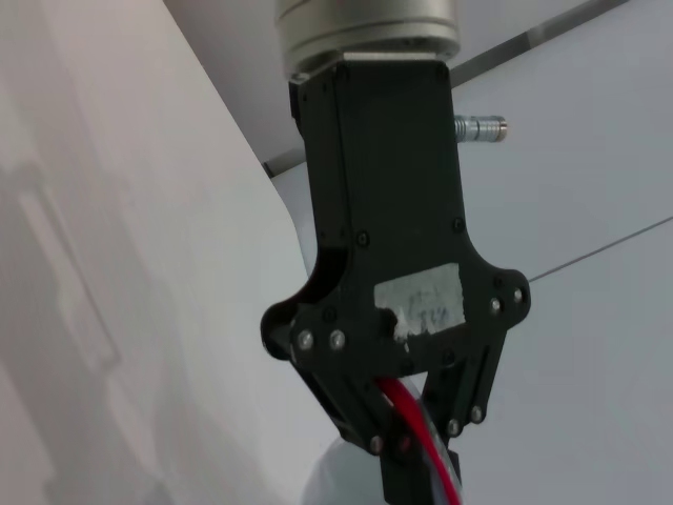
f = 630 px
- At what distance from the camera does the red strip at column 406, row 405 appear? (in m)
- It's 0.180 meters away.
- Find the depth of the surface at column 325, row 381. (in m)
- Somewhere near 0.170 meters.
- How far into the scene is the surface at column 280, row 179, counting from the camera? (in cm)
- The surface at column 280, row 179 sits about 106.8 centimeters away.
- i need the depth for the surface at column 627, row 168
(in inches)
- I'd say 33.3 inches.
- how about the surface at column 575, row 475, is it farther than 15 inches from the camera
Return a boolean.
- True
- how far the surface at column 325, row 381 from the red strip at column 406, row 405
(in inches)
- Roughly 1.0 inches.
